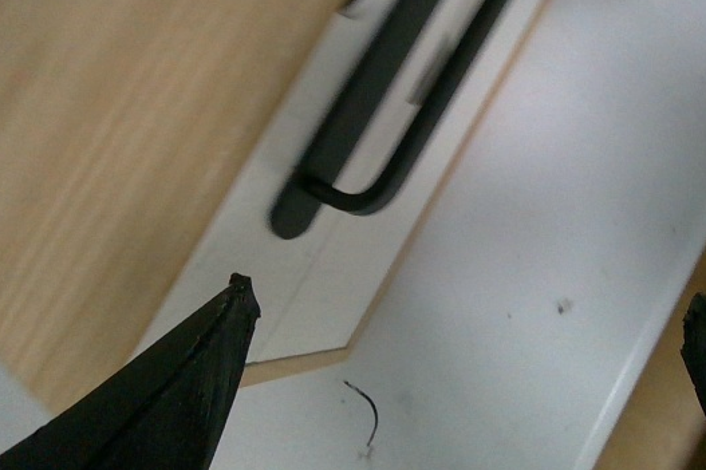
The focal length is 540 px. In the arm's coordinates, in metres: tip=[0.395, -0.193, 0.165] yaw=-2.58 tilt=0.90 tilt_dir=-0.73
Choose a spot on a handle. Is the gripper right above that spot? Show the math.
Handle: pixel (413, 47)
Where the gripper would land: (548, 337)
Offset right in the picture ≈ -0.032 m
Offset up in the picture ≈ 0.099 m
Picture right, in the arm's axes = (cos(yaw), sin(yaw)) = (cos(-2.58), sin(-2.58)) = (-0.846, -0.533)
Picture up, in the arm's axes = (-sin(yaw), cos(yaw)) = (0.533, -0.846)
Move = offset right × picture right + offset up × picture up = -0.032 × (-0.846, -0.533) + 0.099 × (0.533, -0.846) = (0.080, -0.067) m
New position = tip + move = (0.395, -0.193) + (0.080, -0.067) = (0.475, -0.260) m
Length of the move = √(0.080² + (-0.067)²) = 0.104 m
Lined up (within 0.02 m)? 0.104 ≥ 0.02, so no
